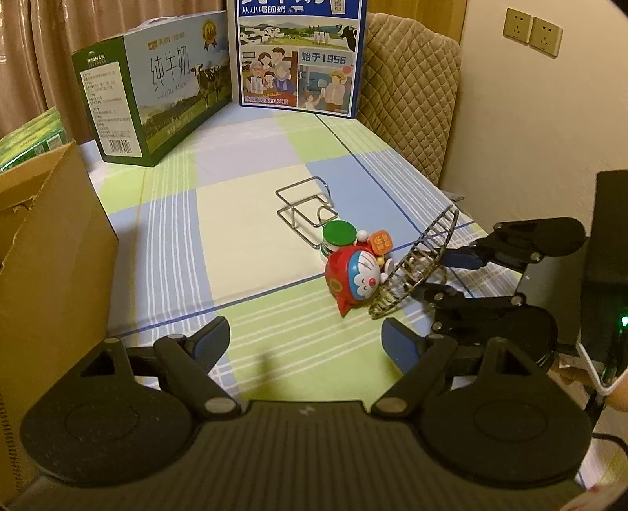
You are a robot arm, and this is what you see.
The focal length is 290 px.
(1) Please identify which of point (333, 181) and point (479, 241) is nearest the camera.
Solution: point (479, 241)
(2) Please identify which of point (336, 102) and point (193, 482) is nearest the camera.
Solution: point (193, 482)
(3) Please identify which of point (391, 365) and point (362, 424) is nearest the camera.
Solution: point (362, 424)
(4) Is point (131, 132) more distant from the camera than 800 mm? (yes/no)
Solution: no
